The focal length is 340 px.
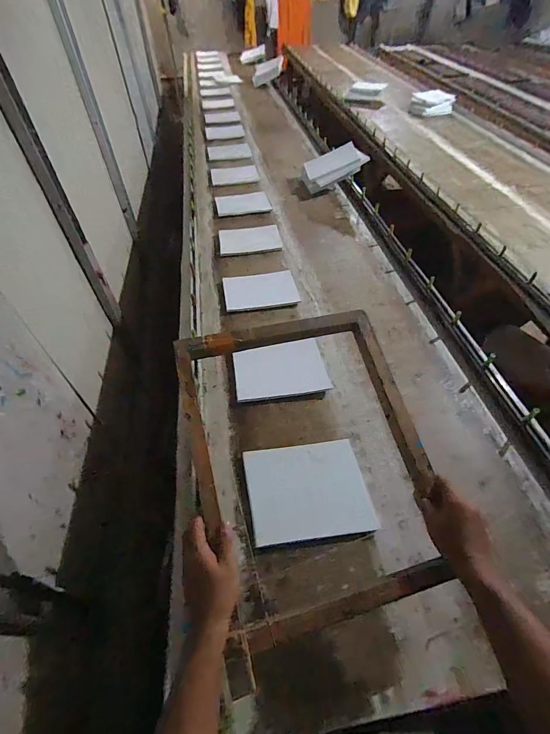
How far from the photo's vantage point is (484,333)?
5.417 ft

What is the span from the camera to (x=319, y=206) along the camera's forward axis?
63.86 inches

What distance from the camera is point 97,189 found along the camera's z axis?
1.45m

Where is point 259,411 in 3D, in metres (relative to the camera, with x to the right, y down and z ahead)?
(-0.043, 0.124, 0.950)

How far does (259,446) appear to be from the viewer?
34.50 inches

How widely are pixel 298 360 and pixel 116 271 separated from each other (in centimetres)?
104.8

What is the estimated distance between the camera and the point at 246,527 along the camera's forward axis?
73.7 centimetres

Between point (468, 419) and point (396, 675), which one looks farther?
point (468, 419)

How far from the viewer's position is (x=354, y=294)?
4.237 feet

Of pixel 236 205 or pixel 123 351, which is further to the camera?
pixel 236 205

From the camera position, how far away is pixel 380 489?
796 mm

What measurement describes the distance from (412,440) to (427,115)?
254.8 cm

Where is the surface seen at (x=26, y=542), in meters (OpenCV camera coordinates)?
(-0.561, 0.397, 0.773)

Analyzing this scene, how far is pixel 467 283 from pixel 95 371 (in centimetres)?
163.1

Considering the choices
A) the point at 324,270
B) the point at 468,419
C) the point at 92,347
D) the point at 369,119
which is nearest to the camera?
the point at 468,419

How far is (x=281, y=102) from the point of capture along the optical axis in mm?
2368

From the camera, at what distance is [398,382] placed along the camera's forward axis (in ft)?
3.35

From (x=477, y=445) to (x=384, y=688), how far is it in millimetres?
555

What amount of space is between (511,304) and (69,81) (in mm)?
1947

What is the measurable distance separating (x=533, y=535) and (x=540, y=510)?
0.06 m

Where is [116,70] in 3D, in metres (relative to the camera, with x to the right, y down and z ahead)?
(-0.861, -1.606, 1.854)

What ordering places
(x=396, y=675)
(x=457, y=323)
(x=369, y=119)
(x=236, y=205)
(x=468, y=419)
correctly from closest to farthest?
1. (x=396, y=675)
2. (x=468, y=419)
3. (x=457, y=323)
4. (x=236, y=205)
5. (x=369, y=119)
